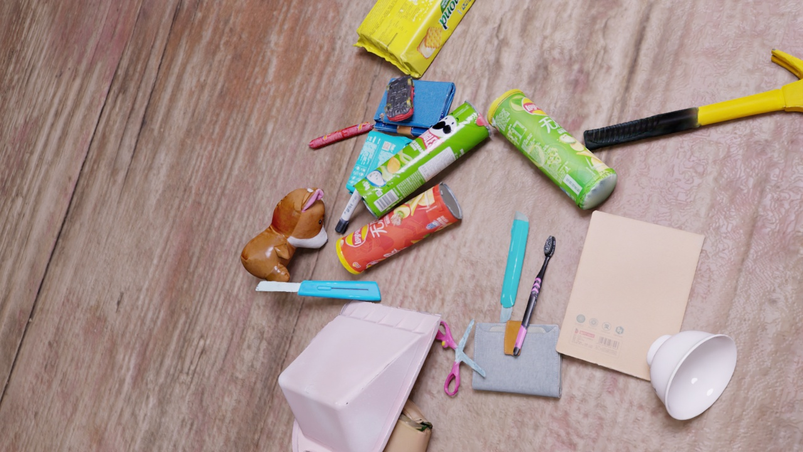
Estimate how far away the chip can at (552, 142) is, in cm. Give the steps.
Edges: (498, 96), (608, 197)
Real span across the view ≈ 22.4 cm
Span in the image = sqrt((608 - 498)^2 + (197 - 96)^2) = 149 px
Focal length ≈ 580 px
Distance from the camera = focal length * real span / span in the image = 580 * 22.4 / 149 = 87.2 cm
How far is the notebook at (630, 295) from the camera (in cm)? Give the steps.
Edges: (649, 222), (609, 369)
Real span across the view ≈ 20.8 cm
Span in the image = sqrt((649 - 609)^2 + (369 - 222)^2) = 152 px
Distance from the camera = focal length * real span / span in the image = 580 * 20.8 / 152 = 79.4 cm
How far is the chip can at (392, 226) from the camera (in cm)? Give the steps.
Edges: (339, 261), (456, 198)
Real span across the view ≈ 22.4 cm
Span in the image = sqrt((456 - 339)^2 + (261 - 198)^2) = 133 px
Distance from the camera = focal length * real span / span in the image = 580 * 22.4 / 133 = 97.7 cm
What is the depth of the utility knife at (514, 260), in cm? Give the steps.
Edges: (522, 213), (504, 323)
Real span across the view ≈ 17.1 cm
Span in the image = sqrt((522 - 504)^2 + (323 - 213)^2) = 111 px
Distance from the camera = focal length * real span / span in the image = 580 * 17.1 / 111 = 89.4 cm
